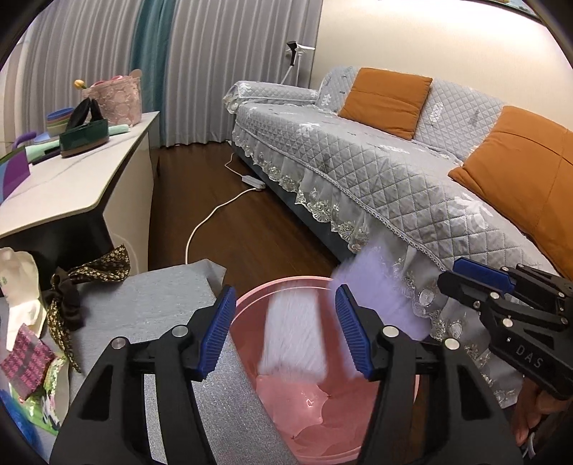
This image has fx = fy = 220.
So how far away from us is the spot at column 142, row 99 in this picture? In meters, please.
The camera is 1.247m from the spot at column 142, row 99.
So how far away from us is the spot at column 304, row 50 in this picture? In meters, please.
The camera is 1.481m from the spot at column 304, row 50.
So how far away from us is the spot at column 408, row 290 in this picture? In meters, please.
The camera is 0.450m from the spot at column 408, row 290.
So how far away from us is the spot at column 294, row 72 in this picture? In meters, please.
The camera is 1.650m from the spot at column 294, row 72.
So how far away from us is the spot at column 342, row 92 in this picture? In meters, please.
The camera is 1.304m from the spot at column 342, row 92.
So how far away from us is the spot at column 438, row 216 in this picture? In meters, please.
The camera is 0.352m from the spot at column 438, row 216.
